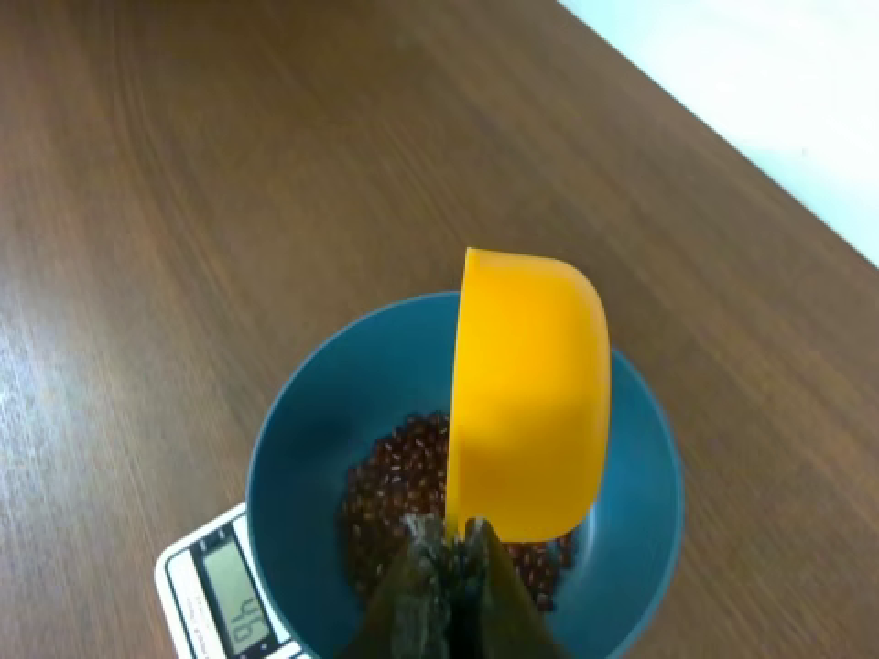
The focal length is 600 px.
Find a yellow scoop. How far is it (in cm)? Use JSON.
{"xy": [531, 363], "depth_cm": 10.8}
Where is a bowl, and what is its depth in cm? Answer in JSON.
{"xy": [374, 378], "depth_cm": 29.0}
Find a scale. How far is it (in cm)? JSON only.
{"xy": [227, 625], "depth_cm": 28.1}
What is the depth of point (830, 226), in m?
0.430
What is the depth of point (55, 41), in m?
0.563
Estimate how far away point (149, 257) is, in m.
0.422
